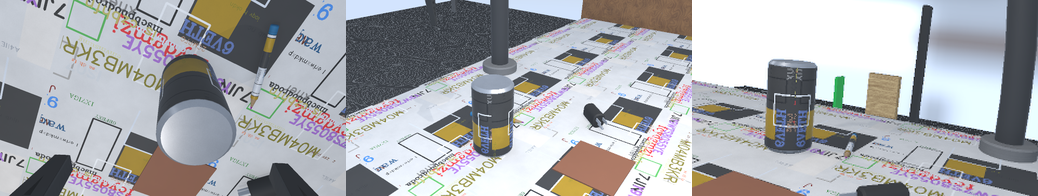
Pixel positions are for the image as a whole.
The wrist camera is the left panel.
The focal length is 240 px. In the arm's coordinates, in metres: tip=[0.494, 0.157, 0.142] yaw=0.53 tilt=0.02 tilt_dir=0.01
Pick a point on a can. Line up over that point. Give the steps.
Can: at (193, 113)
Where the gripper would land: (172, 28)
Error right in the picture ≈ 0.018 m
Error up in the picture ≈ -0.037 m
Picture right, in the arm's axes = (cos(yaw), sin(yaw)) = (cos(0.53), sin(0.53)) = (0.863, 0.506)
Picture up, in the arm's axes = (-sin(yaw), cos(yaw)) = (-0.506, 0.863)
Move = error right × picture right + error up × picture up = 0.018 × (0.863, 0.506) + (-0.037) × (-0.506, 0.863) = (0.034, -0.023) m
Goal = tip + move = (0.494, 0.157) + (0.034, -0.023) = (0.528, 0.134) m
Distance to move = √(0.034² + (-0.023)²) = 0.041 m
Lined up already (within 0.02 m)? 0.041 ≥ 0.02, so no
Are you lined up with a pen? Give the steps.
Pen: at (264, 63)
Where the gripper would land: (172, 28)
Error right in the picture ≈ 0.109 m
Error up in the picture ≈ -0.034 m
Picture right, in the arm's axes = (cos(yaw), sin(yaw)) = (cos(0.53), sin(0.53)) = (0.863, 0.506)
Picture up, in the arm's axes = (-sin(yaw), cos(yaw)) = (-0.506, 0.863)
Move = error right × picture right + error up × picture up = 0.109 × (0.863, 0.506) + (-0.034) × (-0.506, 0.863) = (0.111, 0.026) m
Goal = tip + move = (0.494, 0.157) + (0.111, 0.026) = (0.605, 0.183) m
Distance to move = √(0.111² + 0.026²) = 0.114 m
Lined up (within 0.02 m)? 0.114 ≥ 0.02, so no
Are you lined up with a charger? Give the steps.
Charger: at (258, 187)
Where the gripper would land: (172, 28)
Error right in the picture ≈ 0.135 m
Error up in the picture ≈ -0.222 m
Picture right, in the arm's axes = (cos(yaw), sin(yaw)) = (cos(0.53), sin(0.53)) = (0.863, 0.506)
Picture up, in the arm's axes = (-sin(yaw), cos(yaw)) = (-0.506, 0.863)
Move = error right × picture right + error up × picture up = 0.135 × (0.863, 0.506) + (-0.222) × (-0.506, 0.863) = (0.229, -0.123) m
Goal = tip + move = (0.494, 0.157) + (0.229, -0.123) = (0.723, 0.034) m
Distance to move = √(0.229² + (-0.123)²) = 0.260 m
Lined up (within 0.02 m)? 0.260 ≥ 0.02, so no
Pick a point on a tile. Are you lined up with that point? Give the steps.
Tile: at (172, 177)
Where the gripper would land: (172, 28)
Error right in the picture ≈ 0.008 m
Error up in the picture ≈ -0.226 m
Picture right, in the arm's axes = (cos(yaw), sin(yaw)) = (cos(0.53), sin(0.53)) = (0.863, 0.506)
Picture up, in the arm's axes = (-sin(yaw), cos(yaw)) = (-0.506, 0.863)
Move = error right × picture right + error up × picture up = 0.008 × (0.863, 0.506) + (-0.226) × (-0.506, 0.863) = (0.121, -0.191) m
Goal = tip + move = (0.494, 0.157) + (0.121, -0.191) = (0.615, -0.034) m
Distance to move = √(0.121² + (-0.191)²) = 0.226 m
Lined up (within 0.02 m)? 0.226 ≥ 0.02, so no
